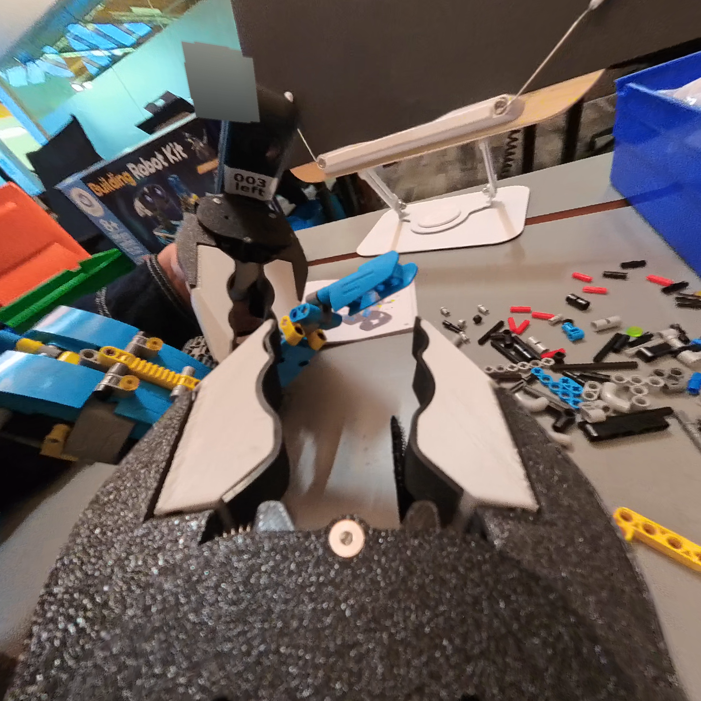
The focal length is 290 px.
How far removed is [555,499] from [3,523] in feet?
1.533

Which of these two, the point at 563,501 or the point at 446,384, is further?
the point at 446,384

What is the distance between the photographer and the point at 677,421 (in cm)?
16.4

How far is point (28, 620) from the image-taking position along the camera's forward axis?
208 millimetres

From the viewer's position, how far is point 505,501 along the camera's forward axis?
0.061 metres

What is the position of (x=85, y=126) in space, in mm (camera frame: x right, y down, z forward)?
(-3614, -3057, 4007)

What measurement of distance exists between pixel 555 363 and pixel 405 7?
0.338 meters

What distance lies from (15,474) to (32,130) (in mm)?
6541

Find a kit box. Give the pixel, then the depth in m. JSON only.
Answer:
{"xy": [144, 190], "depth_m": 0.429}

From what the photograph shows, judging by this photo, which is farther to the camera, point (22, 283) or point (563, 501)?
point (22, 283)

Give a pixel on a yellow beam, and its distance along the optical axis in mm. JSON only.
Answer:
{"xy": [660, 538], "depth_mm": 129}

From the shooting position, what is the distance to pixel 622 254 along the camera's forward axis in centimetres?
27.0

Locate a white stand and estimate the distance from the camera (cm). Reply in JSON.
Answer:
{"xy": [444, 220], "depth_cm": 41.6}

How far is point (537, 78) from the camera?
241mm

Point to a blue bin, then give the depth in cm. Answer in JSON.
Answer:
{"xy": [660, 152], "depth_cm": 25.1}

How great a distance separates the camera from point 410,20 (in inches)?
10.52

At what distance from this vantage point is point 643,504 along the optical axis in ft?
0.475

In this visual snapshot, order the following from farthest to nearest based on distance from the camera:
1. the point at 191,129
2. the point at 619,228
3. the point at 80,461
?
the point at 191,129
the point at 80,461
the point at 619,228

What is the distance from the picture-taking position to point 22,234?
0.611 meters

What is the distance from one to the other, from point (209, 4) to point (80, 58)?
80.85 inches

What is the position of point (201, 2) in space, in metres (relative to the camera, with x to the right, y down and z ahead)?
(-1.525, -3.560, 3.007)

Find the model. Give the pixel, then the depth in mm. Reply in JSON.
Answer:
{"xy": [76, 371], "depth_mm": 151}
